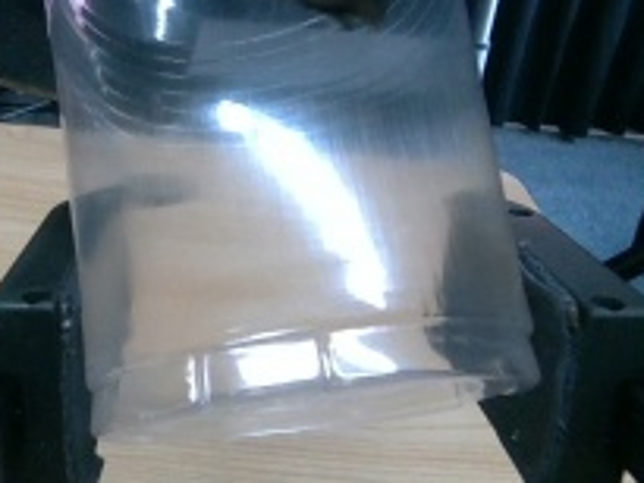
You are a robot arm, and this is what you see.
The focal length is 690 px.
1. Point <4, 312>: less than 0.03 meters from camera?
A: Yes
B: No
B
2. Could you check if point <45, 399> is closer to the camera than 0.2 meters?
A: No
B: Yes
B
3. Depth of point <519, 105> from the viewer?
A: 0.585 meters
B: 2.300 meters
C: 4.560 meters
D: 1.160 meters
B
